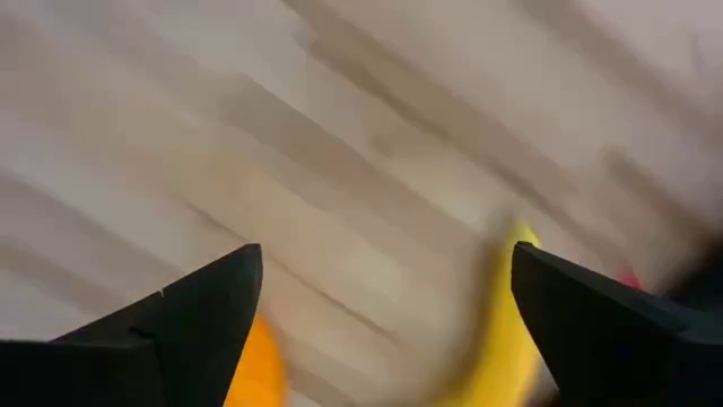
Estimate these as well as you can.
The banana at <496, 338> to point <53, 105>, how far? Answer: The banana at <496, 338> and point <53, 105> sit about 32.0 centimetres from each other.
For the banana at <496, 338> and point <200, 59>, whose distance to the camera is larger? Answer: Looking at the banana at <496, 338> and point <200, 59>, the one further back is the banana at <496, 338>.
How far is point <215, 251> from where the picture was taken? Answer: In this image, the depth of point <215, 251> is roughly 24.5 centimetres.
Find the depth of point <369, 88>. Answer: Looking through the camera, point <369, 88> is about 20.8 centimetres away.
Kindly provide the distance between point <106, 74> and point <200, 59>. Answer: Point <106, 74> and point <200, 59> are 5.8 centimetres apart.
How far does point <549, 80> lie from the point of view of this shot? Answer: In this image, the depth of point <549, 80> is roughly 20.1 centimetres.
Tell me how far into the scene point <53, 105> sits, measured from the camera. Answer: The range from the camera to point <53, 105> is 21.9 centimetres.
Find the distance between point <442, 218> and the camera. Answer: The camera depth at point <442, 218> is 23.1 centimetres.
